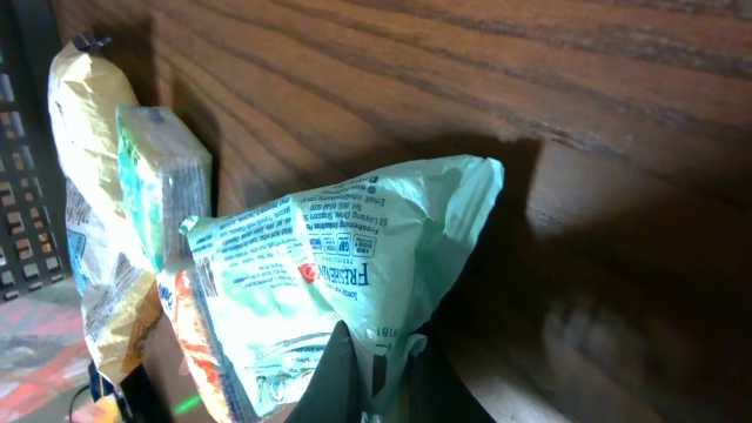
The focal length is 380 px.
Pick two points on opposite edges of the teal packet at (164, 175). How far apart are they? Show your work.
Actual size ≈ 7.3 cm
Edges: (162, 107), (167, 262)
Size in the image = √((167 - 162)² + (262 - 107)²) = 155 px
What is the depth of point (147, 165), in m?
0.149
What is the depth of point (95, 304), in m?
0.262
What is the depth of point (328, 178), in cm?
11.5
